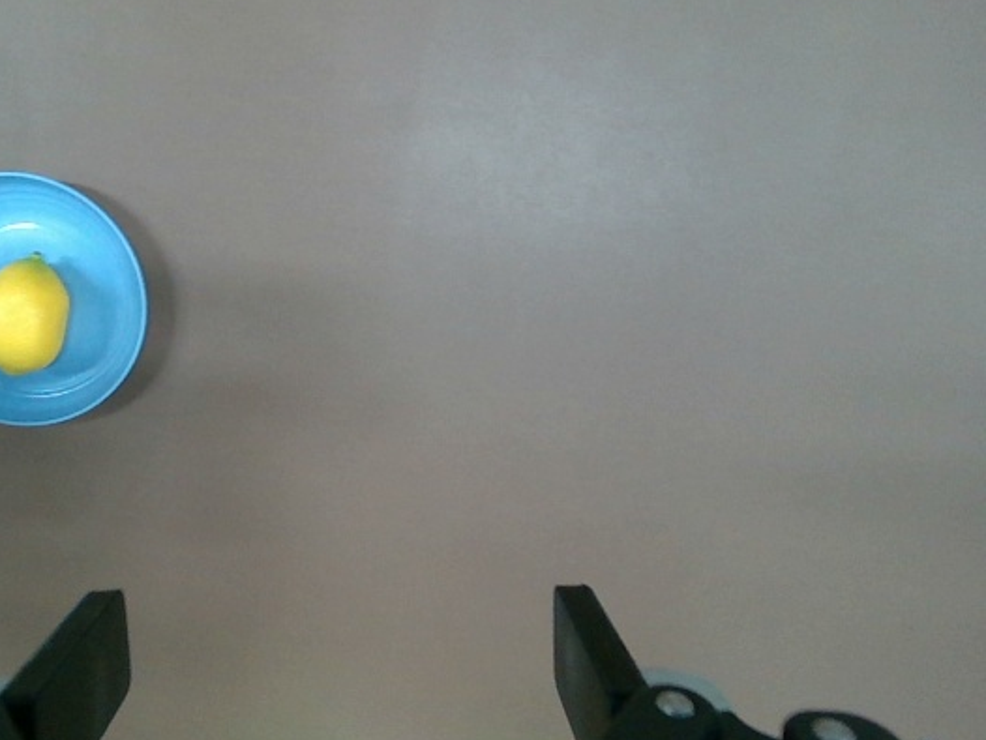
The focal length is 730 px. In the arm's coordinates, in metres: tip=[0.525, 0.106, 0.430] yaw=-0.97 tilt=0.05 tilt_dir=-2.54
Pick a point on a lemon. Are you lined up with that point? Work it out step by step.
Lemon: at (23, 317)
Where the gripper would land: (371, 317)
Gap right in the image ≈ -0.249 m
Gap up in the image ≈ 0.015 m
Image right, in the arm's axes = (cos(yaw), sin(yaw)) = (cos(-0.97), sin(-0.97)) = (0.565, -0.825)
Image up, in the arm's axes = (-sin(yaw), cos(yaw)) = (0.825, 0.565)
Move = gap right × image right + gap up × image up = -0.249 × (0.565, -0.825) + 0.015 × (0.825, 0.565) = (-0.128, 0.214) m
New position = tip + move = (0.525, 0.106) + (-0.128, 0.214) = (0.397, 0.320) m
Distance to move = √((-0.128)² + 0.214²) = 0.249 m
Lined up (within 0.02 m)? 0.249 ≥ 0.02, so no
